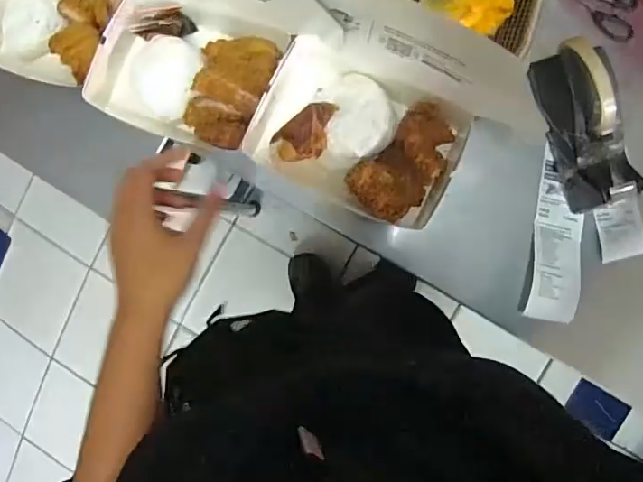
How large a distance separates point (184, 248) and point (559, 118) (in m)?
0.360

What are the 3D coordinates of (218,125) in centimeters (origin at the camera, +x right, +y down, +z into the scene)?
(-9.8, -11.1, 52.1)

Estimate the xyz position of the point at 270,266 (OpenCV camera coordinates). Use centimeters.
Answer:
(-12.6, 6.3, 138.1)

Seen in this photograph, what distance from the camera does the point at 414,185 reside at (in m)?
0.508

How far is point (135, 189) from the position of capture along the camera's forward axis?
405 mm

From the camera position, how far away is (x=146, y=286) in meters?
0.393

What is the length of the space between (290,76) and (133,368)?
312mm

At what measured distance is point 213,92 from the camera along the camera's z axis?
50.1 centimetres

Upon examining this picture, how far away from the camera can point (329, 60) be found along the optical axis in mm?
528

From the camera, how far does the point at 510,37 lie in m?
0.493

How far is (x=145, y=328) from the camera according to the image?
0.393 metres

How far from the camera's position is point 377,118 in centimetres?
49.6

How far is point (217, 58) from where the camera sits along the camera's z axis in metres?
0.501

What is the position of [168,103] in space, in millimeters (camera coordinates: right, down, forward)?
(-149, -136, 520)
